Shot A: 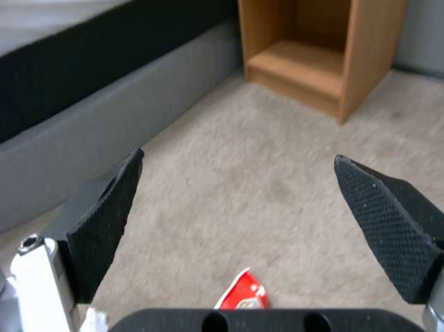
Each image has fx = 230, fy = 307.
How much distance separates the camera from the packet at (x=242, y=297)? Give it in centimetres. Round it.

36

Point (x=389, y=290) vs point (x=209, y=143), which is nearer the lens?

point (x=389, y=290)

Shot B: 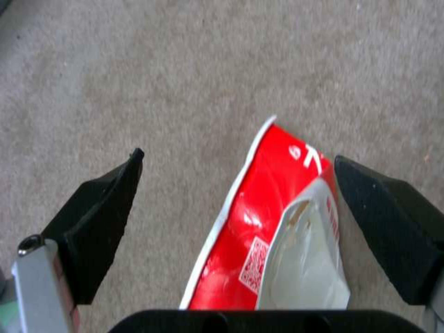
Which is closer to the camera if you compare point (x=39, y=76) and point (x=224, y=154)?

point (x=224, y=154)

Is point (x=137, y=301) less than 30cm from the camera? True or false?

True

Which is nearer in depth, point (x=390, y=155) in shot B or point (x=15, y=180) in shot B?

point (x=390, y=155) in shot B

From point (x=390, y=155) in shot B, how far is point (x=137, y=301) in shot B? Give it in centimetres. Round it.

23

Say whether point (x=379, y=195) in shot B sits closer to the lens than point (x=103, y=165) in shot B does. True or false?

True

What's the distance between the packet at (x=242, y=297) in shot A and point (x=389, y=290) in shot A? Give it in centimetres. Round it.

22

